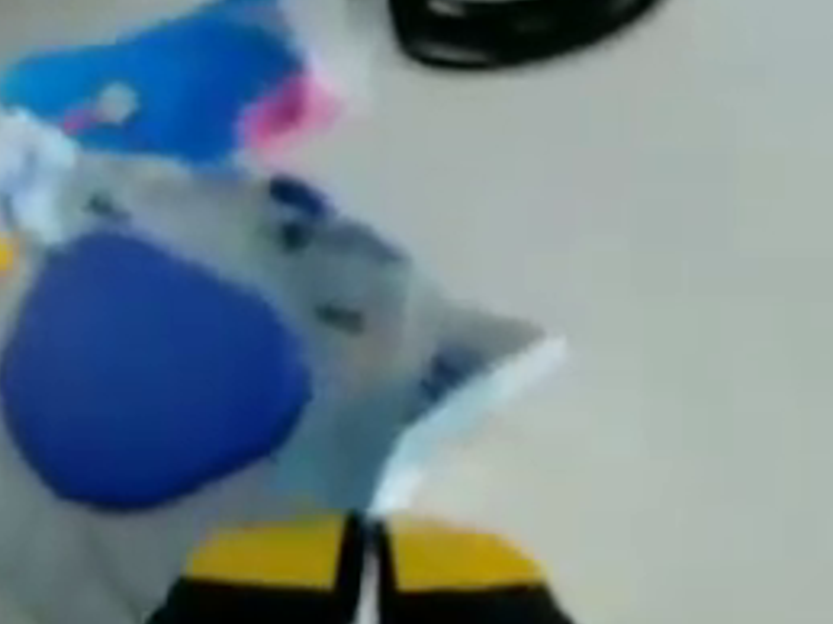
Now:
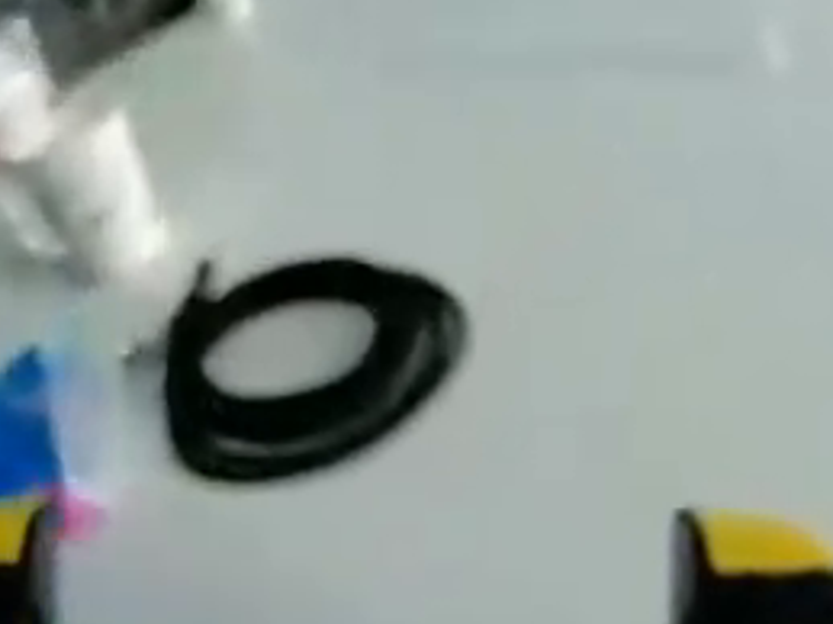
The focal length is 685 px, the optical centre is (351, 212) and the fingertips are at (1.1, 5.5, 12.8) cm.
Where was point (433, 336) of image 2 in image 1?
out of view
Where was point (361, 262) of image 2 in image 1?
out of view
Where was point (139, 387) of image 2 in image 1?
[363, 3]
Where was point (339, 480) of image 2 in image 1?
[575, 67]
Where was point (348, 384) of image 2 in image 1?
out of view
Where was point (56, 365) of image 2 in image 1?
out of view
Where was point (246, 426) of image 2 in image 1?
[472, 27]
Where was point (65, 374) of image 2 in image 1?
out of view
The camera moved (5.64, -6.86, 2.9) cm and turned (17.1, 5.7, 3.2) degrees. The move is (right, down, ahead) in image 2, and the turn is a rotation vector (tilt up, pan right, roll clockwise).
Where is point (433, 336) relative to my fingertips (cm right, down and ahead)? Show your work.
Same point in image 1: out of view, so can't triangulate
Depth by eye ≈ 23.3 cm
Right of the camera = (x - centre x) * depth / focal length = (433 - 351) * 23.3 / 685 = 2.8 cm
Down from the camera = (y - centre y) * depth / focal length = (336 - 212) * 23.3 / 685 = 4.2 cm
Offset = (right, down, depth) - fingertips = (2.8, 4.2, 23.3) - (1.1, 5.5, 12.8) = (1.7, -1.3, 10.5) cm
Between the fingers? no
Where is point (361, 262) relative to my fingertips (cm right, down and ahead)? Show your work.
Same point in image 1: out of view, so can't triangulate
Depth by eye ≈ 27.6 cm
Right of the camera = (x - centre x) * depth / focal length = (361 - 351) * 27.6 / 685 = 0.4 cm
Down from the camera = (y - centre y) * depth / focal length = (262 - 212) * 27.6 / 685 = 2.0 cm
Offset = (right, down, depth) - fingertips = (0.4, 2.0, 27.6) - (1.1, 5.5, 12.8) = (-0.7, -3.5, 14.8) cm
Between the fingers? no
